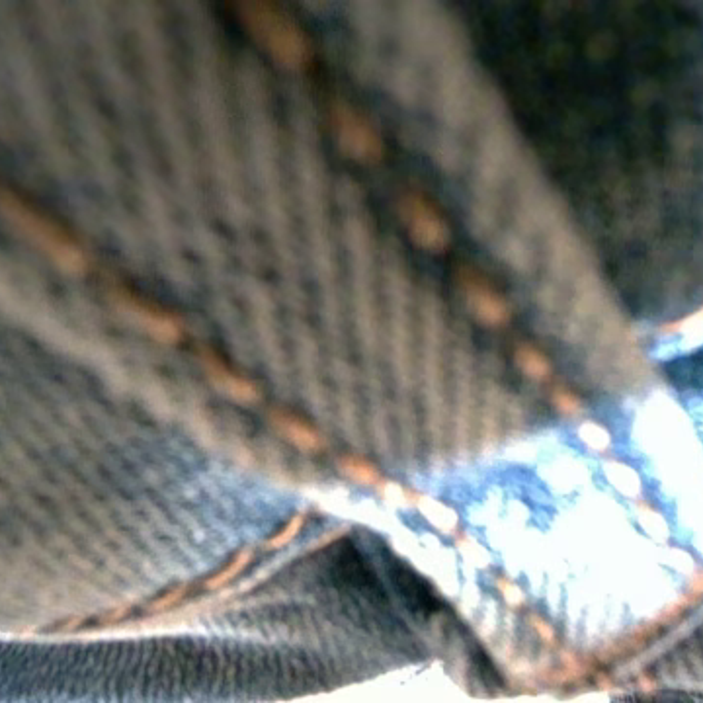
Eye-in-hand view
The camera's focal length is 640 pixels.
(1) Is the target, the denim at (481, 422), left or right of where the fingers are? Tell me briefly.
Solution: The denim at (481, 422) is positioned to the gripper's right.
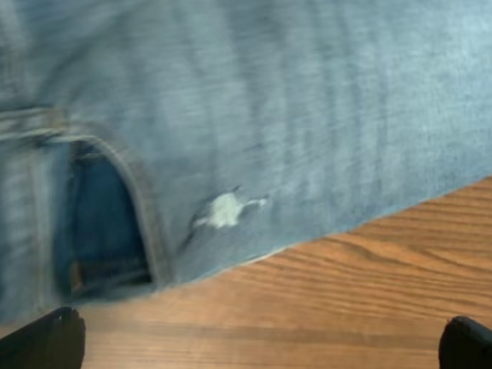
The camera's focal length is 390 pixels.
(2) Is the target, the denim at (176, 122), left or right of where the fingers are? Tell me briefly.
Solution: The denim at (176, 122) is positioned to the gripper's left.
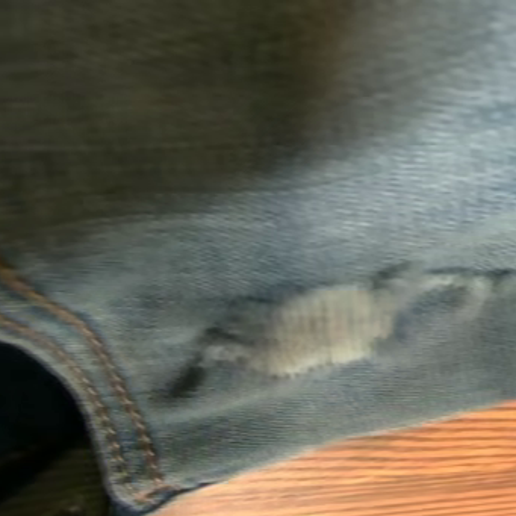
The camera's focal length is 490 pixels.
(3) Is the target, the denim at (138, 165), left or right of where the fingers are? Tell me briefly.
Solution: The denim at (138, 165) is positioned to the gripper's left.
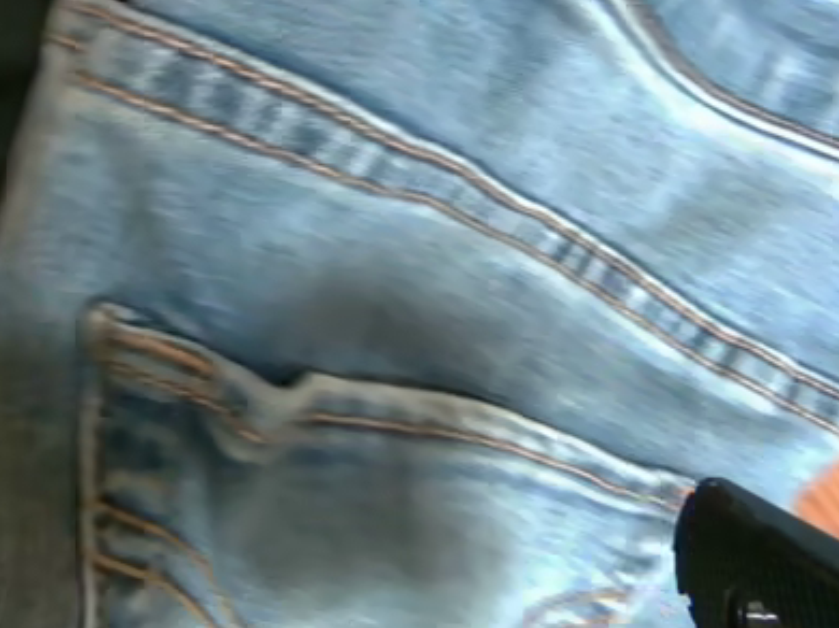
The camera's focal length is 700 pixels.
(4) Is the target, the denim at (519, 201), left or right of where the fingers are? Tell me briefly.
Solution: The denim at (519, 201) is positioned to the gripper's right.
